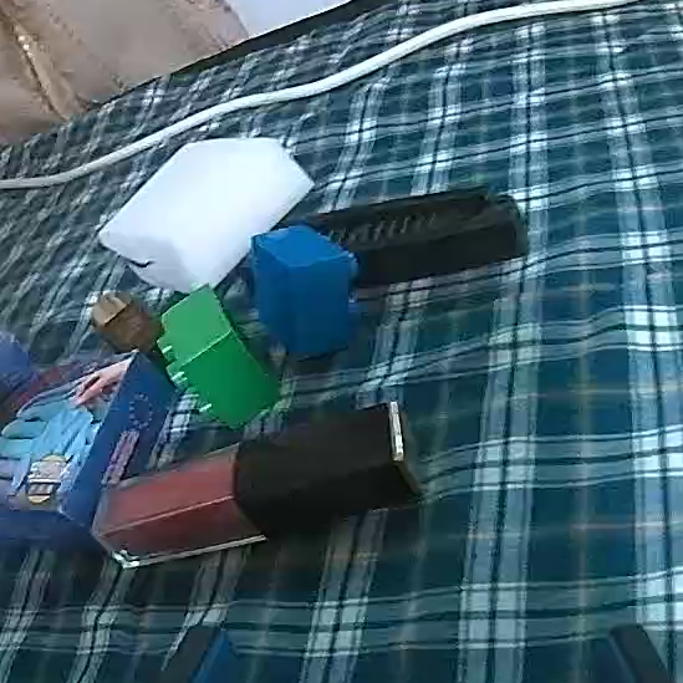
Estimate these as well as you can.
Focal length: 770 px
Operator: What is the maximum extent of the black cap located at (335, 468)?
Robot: 45 mm.
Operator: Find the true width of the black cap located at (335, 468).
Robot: 26 mm.
